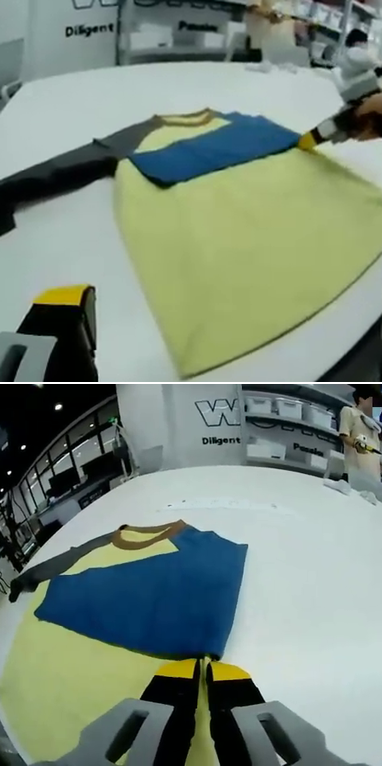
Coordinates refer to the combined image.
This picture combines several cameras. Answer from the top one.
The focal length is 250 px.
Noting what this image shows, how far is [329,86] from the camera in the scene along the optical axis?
0.954 metres

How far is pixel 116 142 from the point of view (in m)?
0.402

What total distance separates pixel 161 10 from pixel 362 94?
2.715 meters

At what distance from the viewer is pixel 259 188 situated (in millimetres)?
315

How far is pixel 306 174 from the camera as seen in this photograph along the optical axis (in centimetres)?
34.5

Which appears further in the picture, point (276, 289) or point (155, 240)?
point (155, 240)

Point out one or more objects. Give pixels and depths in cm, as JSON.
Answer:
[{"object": "person", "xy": [274, 5], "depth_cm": 134.1}, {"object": "white counter", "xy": [31, 124], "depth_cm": 47.4}, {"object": "yellow long-sleeve shirt", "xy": [244, 230], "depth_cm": 25.8}, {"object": "dark grey sleeve", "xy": [48, 183], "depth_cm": 30.2}]

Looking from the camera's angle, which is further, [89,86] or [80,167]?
[89,86]

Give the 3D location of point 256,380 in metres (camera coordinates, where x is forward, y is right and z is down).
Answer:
(0.138, 0.038, 0.137)

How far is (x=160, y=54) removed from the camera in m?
2.414

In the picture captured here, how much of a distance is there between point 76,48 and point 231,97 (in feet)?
7.474

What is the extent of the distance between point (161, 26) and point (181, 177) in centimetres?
235.0

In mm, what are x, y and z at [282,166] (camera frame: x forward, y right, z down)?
(362, 137, -37)

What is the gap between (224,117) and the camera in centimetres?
50.3

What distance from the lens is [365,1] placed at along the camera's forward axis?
2.943 m

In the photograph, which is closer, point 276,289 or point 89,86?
point 276,289

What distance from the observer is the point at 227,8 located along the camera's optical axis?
2.487m

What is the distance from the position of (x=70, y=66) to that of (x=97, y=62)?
0.991ft
